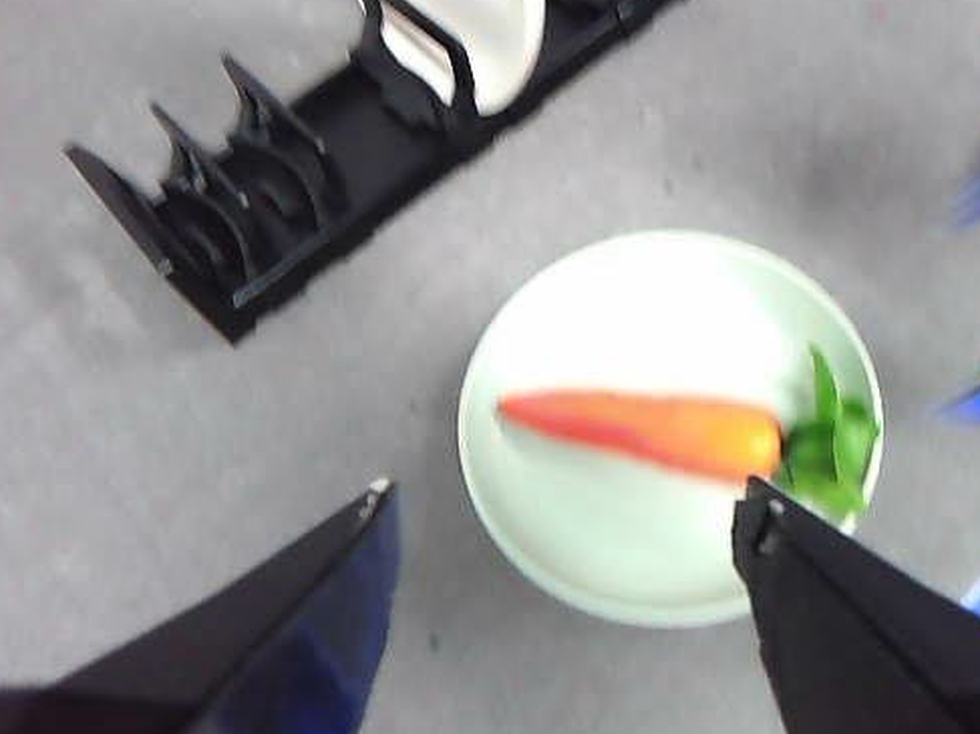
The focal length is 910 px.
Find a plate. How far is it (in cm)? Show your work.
Pixel: (661, 312)
Edges: (536, 584), (768, 253)
Size in pixels = sqrt((768 - 536)**2 + (584 - 253)**2) = 404 px
Physical size ~ 20.3 cm
Distance from the camera = focal length * physical size / size in pixels = 910 * 20.3 / 404 = 45.7 cm
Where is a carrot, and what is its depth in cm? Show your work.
Pixel: (701, 435)
Edges: (538, 392), (780, 454)
Size in pixels = sqrt((780 - 538)**2 + (454 - 392)**2) = 250 px
Physical size ~ 12.1 cm
Distance from the camera = focal length * physical size / size in pixels = 910 * 12.1 / 250 = 44.0 cm
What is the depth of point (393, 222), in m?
0.551
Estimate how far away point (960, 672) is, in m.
0.080
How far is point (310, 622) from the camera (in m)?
0.096
